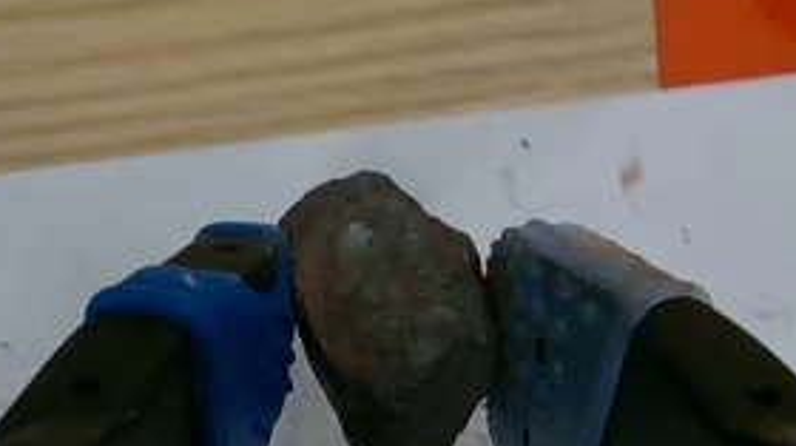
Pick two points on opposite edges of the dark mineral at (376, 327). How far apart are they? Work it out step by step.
Real span ≈ 2.2 cm
Edge pixels: (305, 344), (487, 301)
Span in the image = √((487 − 305)² + (344 − 301)²) = 187 px
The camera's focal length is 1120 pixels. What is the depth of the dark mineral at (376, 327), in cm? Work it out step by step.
Distance from the camera = focal length × real span ÷ span in the image = 1120 × 2.2 ÷ 187 = 13.2 cm
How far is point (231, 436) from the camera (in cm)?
12.5
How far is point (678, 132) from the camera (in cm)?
12.9
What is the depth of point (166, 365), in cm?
10.8
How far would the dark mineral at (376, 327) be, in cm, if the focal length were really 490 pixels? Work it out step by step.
Distance from the camera = focal length × real span ÷ span in the image = 490 × 2.2 ÷ 187 = 5.8 cm
